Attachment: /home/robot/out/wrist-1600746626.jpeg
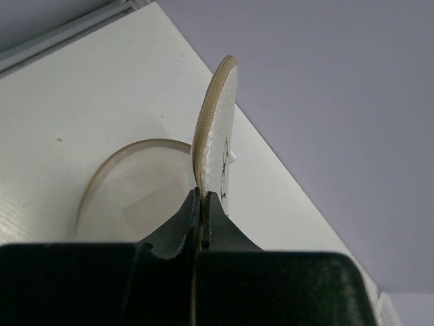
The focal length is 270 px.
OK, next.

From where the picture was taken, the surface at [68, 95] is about 14.5 inches away.
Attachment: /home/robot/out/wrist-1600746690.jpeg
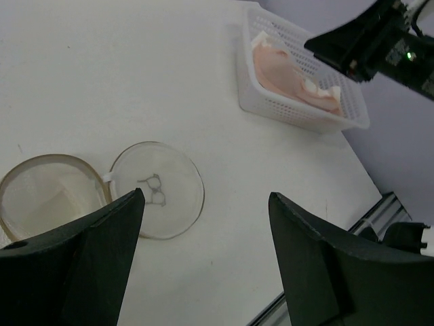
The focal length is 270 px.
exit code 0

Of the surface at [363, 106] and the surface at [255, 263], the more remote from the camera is the surface at [363, 106].
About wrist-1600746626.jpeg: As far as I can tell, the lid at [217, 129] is 5.8 inches from the camera.
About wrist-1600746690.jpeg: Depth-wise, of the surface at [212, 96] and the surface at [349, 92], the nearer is the surface at [212, 96].
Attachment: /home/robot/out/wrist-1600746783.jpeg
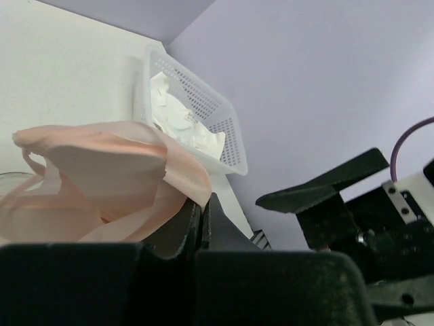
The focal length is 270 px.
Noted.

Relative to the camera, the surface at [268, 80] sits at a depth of 30.7 inches.
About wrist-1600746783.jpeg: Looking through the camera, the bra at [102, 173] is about 5.5 inches away.
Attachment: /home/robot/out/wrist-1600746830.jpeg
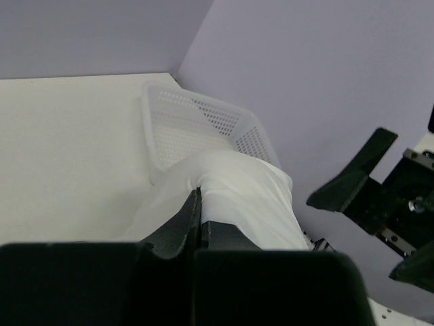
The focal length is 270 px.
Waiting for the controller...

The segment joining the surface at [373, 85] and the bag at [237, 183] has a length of 22.4 inches.
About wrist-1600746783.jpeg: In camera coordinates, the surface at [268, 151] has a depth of 32.3 inches.
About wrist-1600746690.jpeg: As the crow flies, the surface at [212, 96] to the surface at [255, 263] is 13.8 inches.
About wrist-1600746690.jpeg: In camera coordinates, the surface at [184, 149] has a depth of 19.4 inches.
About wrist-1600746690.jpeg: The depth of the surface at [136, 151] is 17.6 inches.
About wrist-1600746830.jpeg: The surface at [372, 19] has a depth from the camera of 21.5 inches.
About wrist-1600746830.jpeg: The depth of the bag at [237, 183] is 6.3 inches.
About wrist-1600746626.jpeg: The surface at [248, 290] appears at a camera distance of 1.2 inches.
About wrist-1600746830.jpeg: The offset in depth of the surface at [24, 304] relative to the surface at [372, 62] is -21.2 inches.
